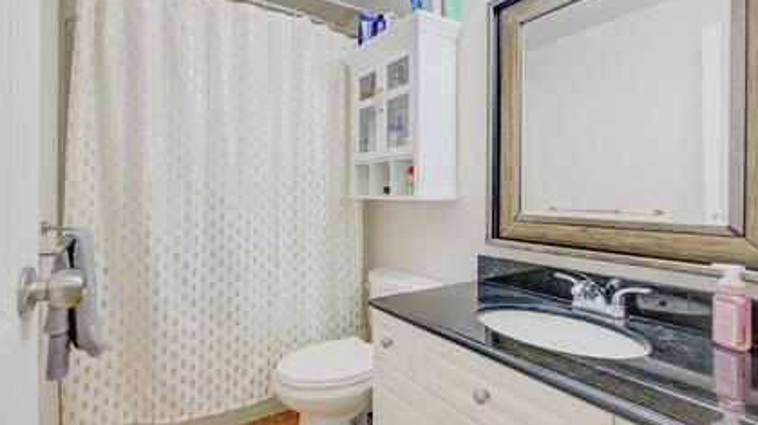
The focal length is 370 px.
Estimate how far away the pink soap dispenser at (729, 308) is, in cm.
80.5
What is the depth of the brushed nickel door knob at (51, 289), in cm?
54.1
